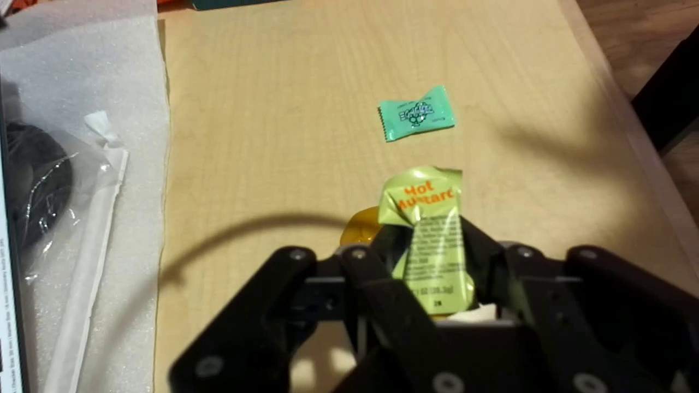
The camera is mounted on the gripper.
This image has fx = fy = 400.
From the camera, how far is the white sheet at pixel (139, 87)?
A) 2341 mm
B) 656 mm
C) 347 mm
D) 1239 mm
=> C
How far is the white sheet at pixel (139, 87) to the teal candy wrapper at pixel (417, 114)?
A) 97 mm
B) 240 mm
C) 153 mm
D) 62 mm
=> B
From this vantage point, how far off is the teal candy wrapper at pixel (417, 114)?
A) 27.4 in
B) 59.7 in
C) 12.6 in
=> C
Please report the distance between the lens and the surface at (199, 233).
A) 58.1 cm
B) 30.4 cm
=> B
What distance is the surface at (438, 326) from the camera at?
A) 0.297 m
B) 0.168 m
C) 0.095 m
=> C
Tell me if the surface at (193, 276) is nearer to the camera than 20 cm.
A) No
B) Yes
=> A
